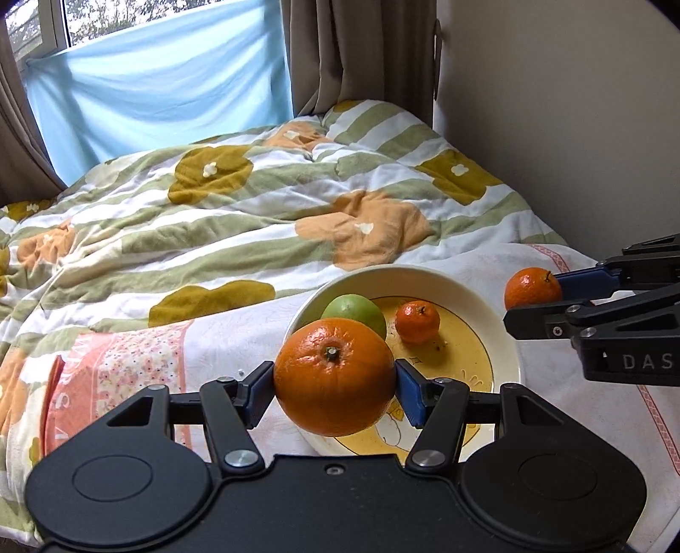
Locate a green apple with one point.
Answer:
(361, 313)

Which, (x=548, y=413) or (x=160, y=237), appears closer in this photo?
(x=548, y=413)

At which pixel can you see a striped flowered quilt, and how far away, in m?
[255, 204], 0.719 m

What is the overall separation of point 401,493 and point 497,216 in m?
0.738

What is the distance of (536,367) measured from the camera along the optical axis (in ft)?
0.860

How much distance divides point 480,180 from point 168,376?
821 millimetres

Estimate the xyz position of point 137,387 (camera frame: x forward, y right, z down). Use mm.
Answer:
(256, -193, 89)

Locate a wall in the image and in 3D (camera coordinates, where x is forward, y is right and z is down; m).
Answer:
(553, 106), at (0.649, 0.645, -0.558)

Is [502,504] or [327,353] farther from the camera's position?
[327,353]

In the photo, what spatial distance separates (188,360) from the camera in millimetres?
277

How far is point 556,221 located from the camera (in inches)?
31.82

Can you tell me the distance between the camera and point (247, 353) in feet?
0.930

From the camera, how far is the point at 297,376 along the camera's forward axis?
0.412 feet

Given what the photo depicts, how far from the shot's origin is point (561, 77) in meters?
0.566

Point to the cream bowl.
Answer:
(505, 339)

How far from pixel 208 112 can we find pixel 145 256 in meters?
0.860

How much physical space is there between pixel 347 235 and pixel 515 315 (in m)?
0.514

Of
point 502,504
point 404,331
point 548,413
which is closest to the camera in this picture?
point 502,504

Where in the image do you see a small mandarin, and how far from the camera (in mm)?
[417, 321], 261 mm

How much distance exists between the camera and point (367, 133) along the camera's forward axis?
947 mm

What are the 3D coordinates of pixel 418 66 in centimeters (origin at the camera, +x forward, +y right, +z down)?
(104.3, 34.8, -95.9)

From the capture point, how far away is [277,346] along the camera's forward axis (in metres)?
0.289
